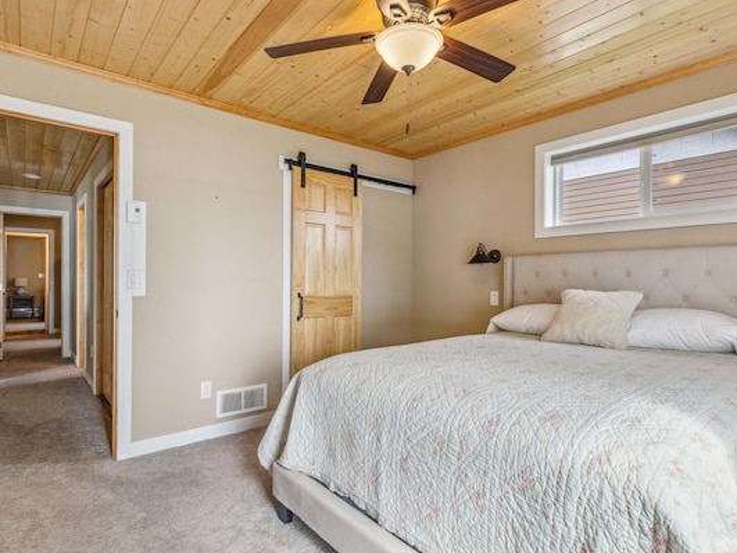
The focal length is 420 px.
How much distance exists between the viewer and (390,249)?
4189 millimetres

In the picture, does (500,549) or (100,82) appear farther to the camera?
(100,82)

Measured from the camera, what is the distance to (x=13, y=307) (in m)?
9.47

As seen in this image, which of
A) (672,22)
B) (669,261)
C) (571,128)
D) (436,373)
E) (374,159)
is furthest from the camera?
(374,159)

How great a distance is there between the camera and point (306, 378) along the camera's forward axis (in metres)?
1.88

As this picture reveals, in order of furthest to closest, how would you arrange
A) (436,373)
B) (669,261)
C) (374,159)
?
(374,159) → (669,261) → (436,373)

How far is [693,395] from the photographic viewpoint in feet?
4.44

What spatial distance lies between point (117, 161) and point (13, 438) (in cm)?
212

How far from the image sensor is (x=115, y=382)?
2629 millimetres

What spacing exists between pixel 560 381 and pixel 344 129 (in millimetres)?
2803

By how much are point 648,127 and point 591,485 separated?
2.60 m

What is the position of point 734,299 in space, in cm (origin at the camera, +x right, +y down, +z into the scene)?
(199, 13, 236)

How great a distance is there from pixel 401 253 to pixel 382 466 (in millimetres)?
2969

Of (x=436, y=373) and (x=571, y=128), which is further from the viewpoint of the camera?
(x=571, y=128)

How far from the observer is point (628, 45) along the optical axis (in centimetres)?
231

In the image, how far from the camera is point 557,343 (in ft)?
8.00

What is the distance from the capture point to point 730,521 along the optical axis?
89 centimetres

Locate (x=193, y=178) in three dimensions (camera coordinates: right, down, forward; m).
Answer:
(-1.24, -0.69, 2.95)

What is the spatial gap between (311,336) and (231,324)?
0.71 metres

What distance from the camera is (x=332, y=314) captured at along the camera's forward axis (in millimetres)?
3685

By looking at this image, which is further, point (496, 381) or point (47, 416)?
point (47, 416)

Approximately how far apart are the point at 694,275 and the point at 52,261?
9437mm

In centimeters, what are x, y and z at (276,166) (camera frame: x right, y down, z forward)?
(-74, -88, 337)
